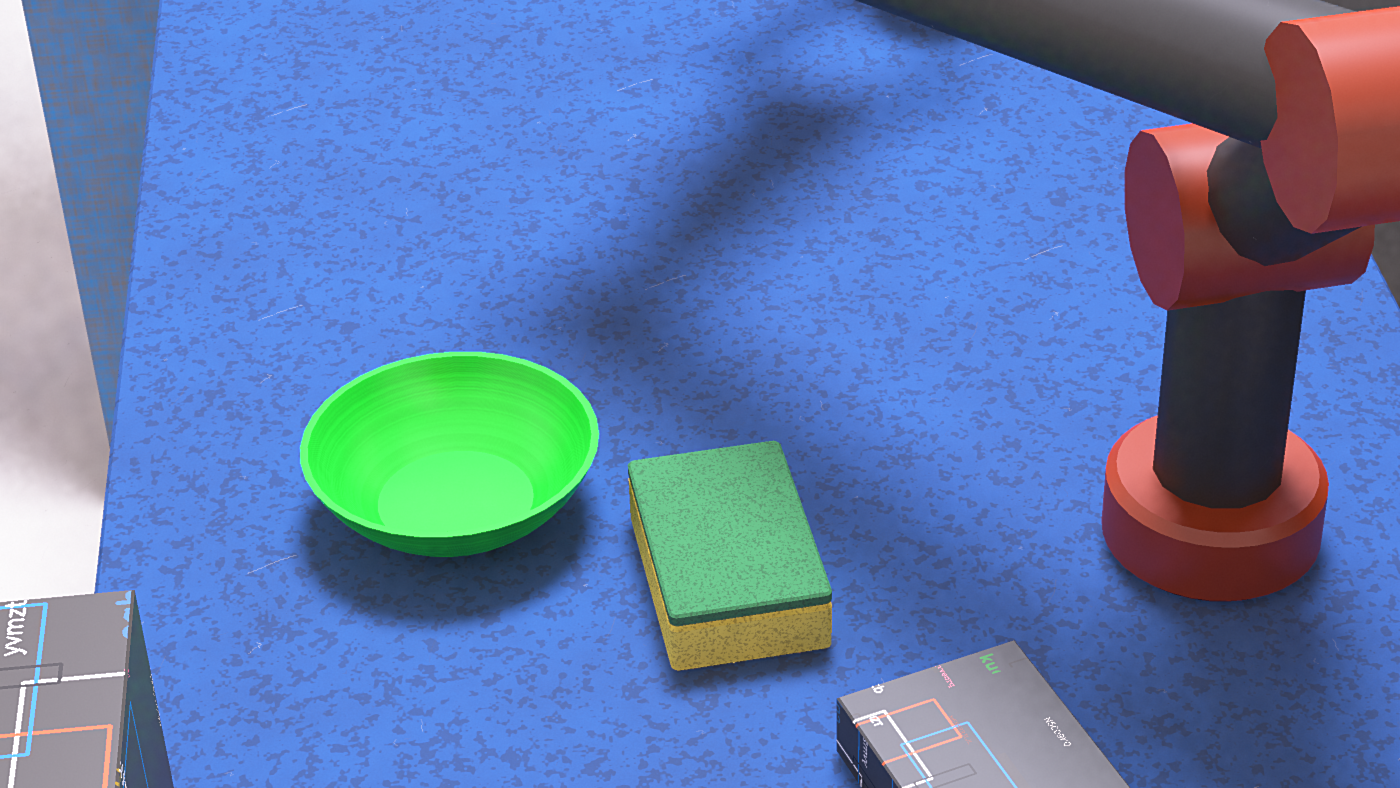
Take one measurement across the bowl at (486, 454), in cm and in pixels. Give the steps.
Physical size ≈ 11.7 cm
Endpoints: (300, 454), (594, 454)
Size in pixels = 594 − 300 = 294 px
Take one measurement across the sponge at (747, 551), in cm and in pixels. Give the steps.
Physical size ≈ 6.6 cm
Endpoints: (644, 567), (814, 541)
Size in pixels = √((814 − 644)² + (567 − 541)²) = 172 px
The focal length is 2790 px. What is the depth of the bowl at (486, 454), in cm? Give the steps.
Distance from the camera = focal length × physical size / size in pixels = 2790 × 11.7 / 294 = 111.0 cm
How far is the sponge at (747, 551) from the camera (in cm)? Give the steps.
Distance from the camera = focal length × physical size / size in pixels = 2790 × 6.6 / 172 = 107.1 cm
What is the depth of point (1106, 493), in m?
1.093
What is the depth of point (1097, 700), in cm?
103.7
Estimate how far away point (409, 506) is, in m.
1.131
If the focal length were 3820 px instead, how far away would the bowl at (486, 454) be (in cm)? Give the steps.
Distance from the camera = focal length × physical size / size in pixels = 3820 × 11.7 / 294 = 152.0 cm
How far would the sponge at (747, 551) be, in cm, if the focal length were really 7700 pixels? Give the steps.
Distance from the camera = focal length × physical size / size in pixels = 7700 × 6.6 / 172 = 295.5 cm
